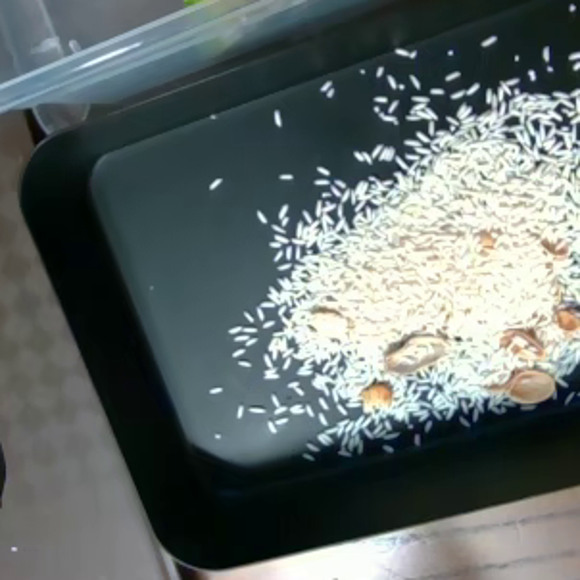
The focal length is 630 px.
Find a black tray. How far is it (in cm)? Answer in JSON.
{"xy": [244, 506], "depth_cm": 28.6}
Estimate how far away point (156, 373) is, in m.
0.28
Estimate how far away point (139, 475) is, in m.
0.25
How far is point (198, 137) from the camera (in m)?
0.26
